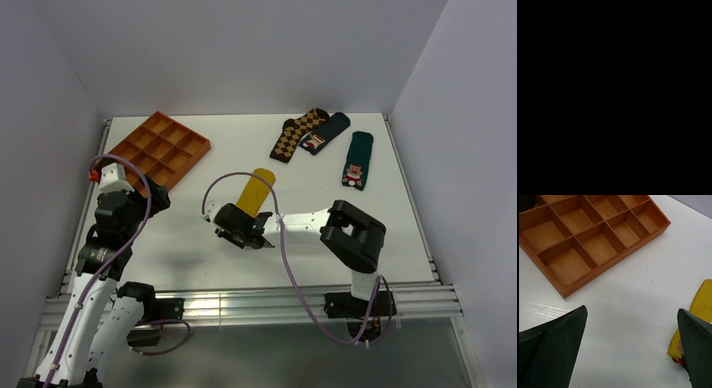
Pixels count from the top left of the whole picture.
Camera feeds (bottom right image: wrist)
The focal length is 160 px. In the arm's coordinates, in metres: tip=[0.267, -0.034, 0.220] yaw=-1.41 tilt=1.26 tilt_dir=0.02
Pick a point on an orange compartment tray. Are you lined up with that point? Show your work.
Orange compartment tray: pixel (619, 259)
Spot straight below the gripper: (596, 331)
Offset right in the image ≈ 0.033 m
Offset up in the image ≈ 0.172 m
Image right, in the arm's axes = (cos(yaw), sin(yaw)) = (cos(-1.41), sin(-1.41)) = (0.160, -0.987)
Image up, in the arm's axes = (-sin(yaw), cos(yaw)) = (0.987, 0.160)
Move = offset right × image right + offset up × image up = 0.033 × (0.160, -0.987) + 0.172 × (0.987, 0.160) = (0.175, -0.005) m
New position = tip + move = (0.267, -0.034) + (0.175, -0.005) = (0.442, -0.039) m
Distance to move = √(0.175² + (-0.005)²) = 0.175 m
Lined up (within 0.02 m)? 0.175 ≥ 0.02, so no
